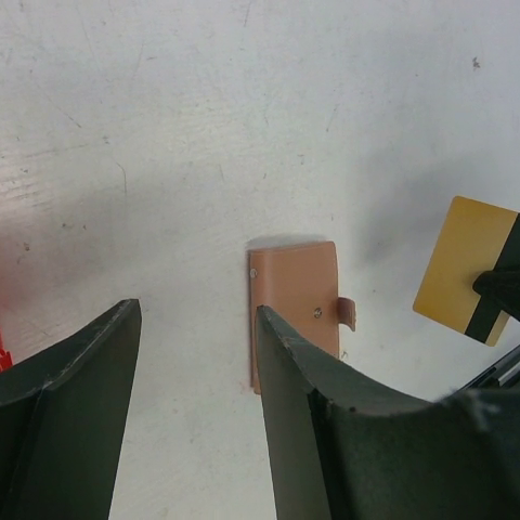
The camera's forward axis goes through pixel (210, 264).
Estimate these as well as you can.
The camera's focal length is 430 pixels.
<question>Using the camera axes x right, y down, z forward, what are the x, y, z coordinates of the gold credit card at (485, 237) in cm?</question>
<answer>16.4, -1.6, 25.1</answer>
